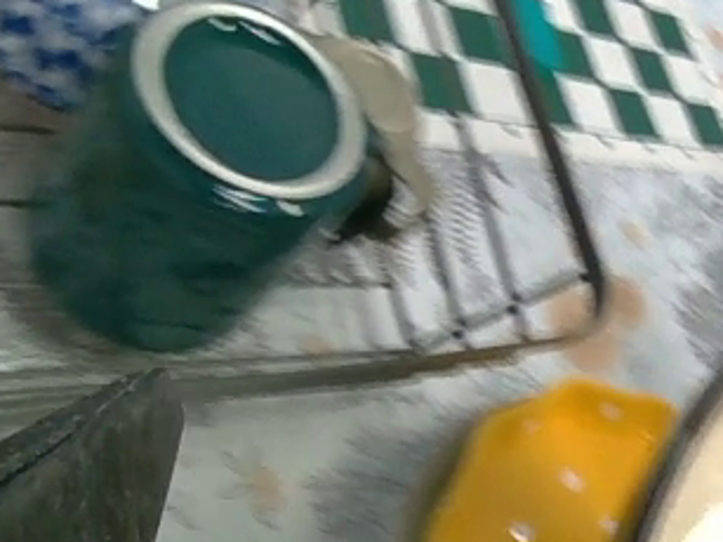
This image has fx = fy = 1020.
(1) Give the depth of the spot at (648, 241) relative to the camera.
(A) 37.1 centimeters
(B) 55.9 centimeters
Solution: B
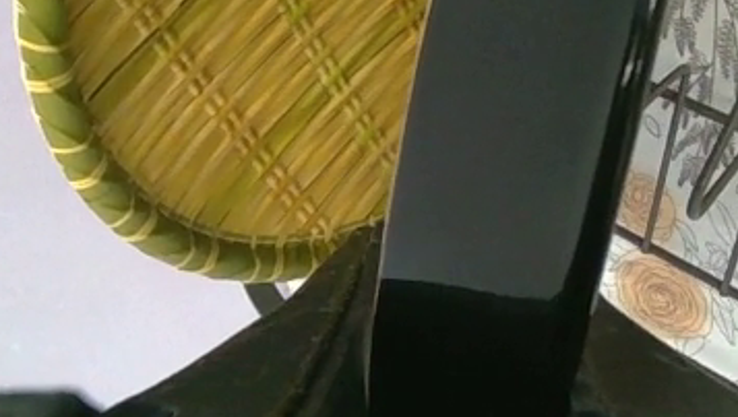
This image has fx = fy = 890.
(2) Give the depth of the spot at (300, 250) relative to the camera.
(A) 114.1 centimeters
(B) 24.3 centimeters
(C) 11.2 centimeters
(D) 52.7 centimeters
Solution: B
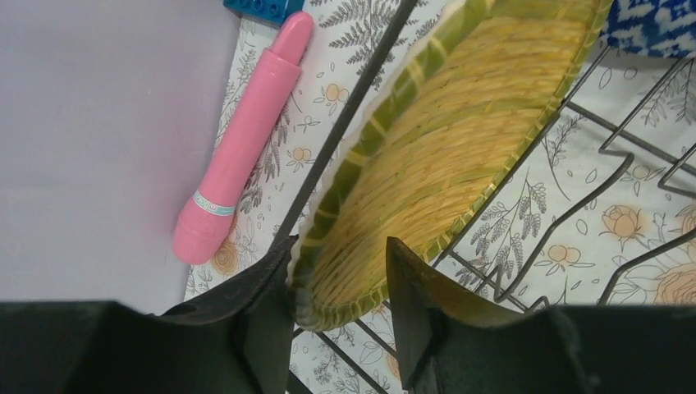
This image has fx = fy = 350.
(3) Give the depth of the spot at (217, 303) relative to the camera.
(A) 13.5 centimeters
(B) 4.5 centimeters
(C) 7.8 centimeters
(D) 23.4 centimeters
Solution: C
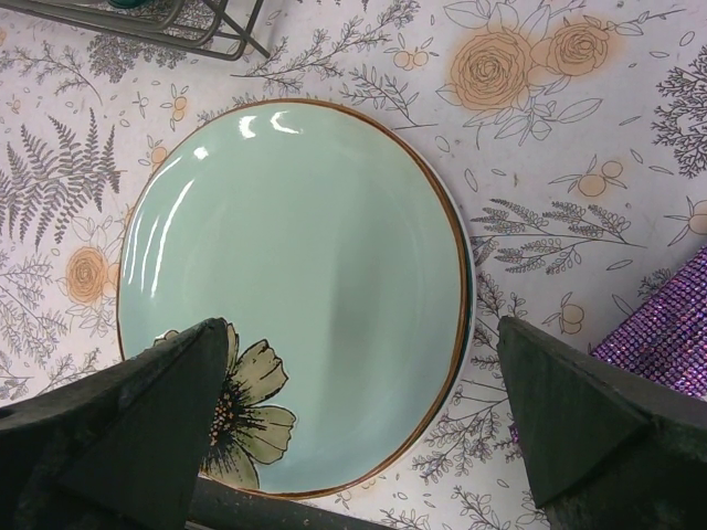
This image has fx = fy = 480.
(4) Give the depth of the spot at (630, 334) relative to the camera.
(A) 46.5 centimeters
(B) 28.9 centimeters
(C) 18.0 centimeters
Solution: C
